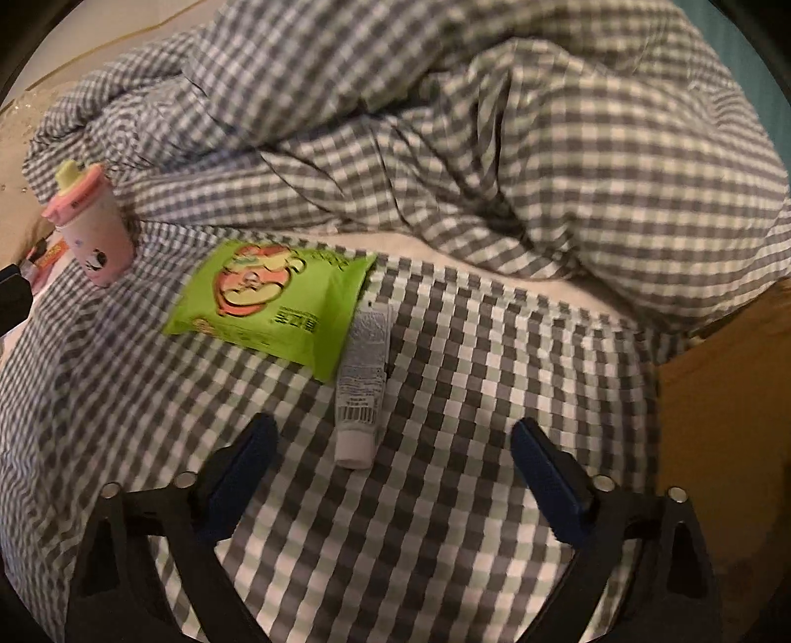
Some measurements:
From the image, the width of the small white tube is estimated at 2.8 centimeters.
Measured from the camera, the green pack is 17.2 centimeters away.
